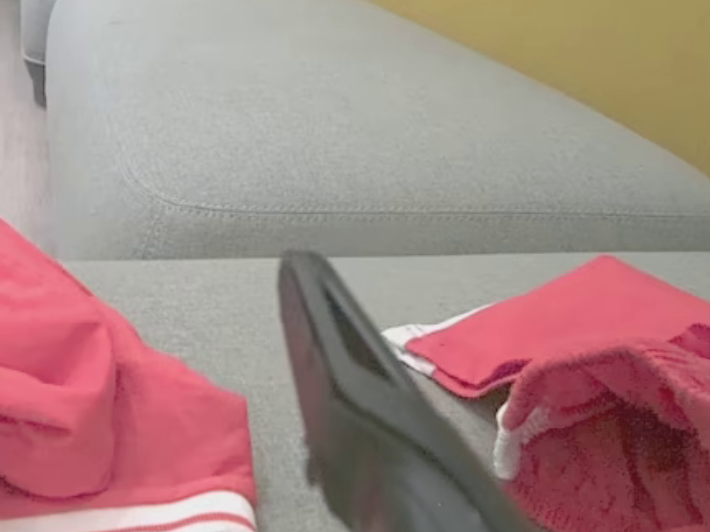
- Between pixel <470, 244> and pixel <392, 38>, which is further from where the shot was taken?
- Pixel <392, 38>
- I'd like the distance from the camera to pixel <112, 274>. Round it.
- 40 cm
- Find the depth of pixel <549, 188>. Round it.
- 70 cm
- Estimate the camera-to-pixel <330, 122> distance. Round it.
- 71 cm
